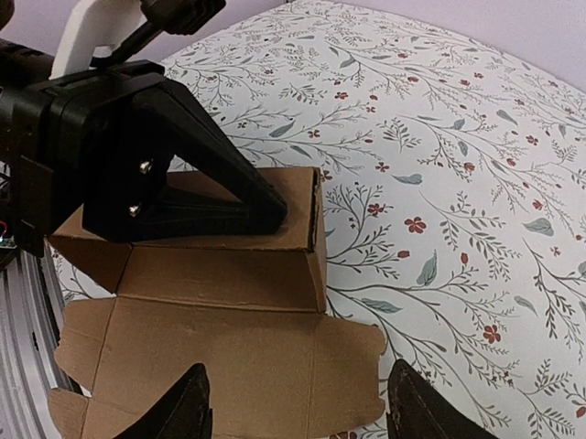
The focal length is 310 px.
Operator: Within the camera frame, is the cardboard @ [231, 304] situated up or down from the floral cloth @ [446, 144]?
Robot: down
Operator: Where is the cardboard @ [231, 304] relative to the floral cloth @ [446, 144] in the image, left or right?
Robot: left
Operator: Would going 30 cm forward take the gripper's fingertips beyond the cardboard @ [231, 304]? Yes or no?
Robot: yes
